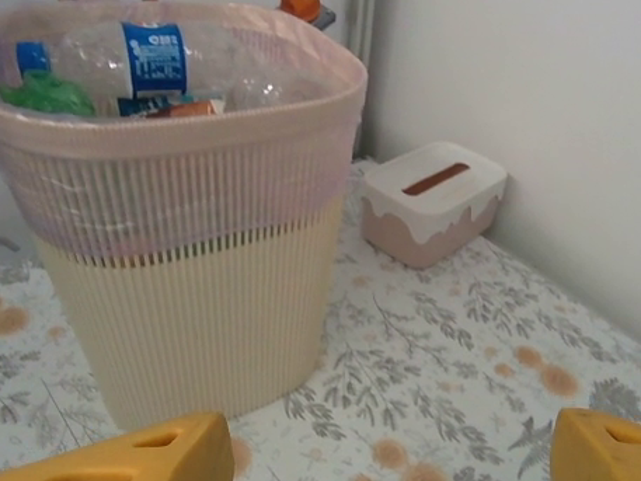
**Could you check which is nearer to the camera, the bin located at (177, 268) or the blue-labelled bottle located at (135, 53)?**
the bin

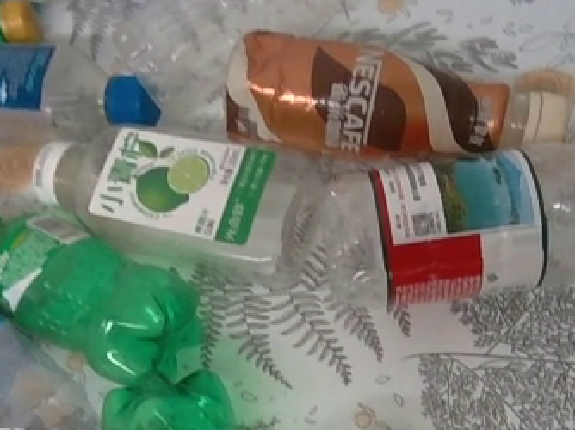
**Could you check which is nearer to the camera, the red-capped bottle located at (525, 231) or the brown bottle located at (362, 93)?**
the red-capped bottle

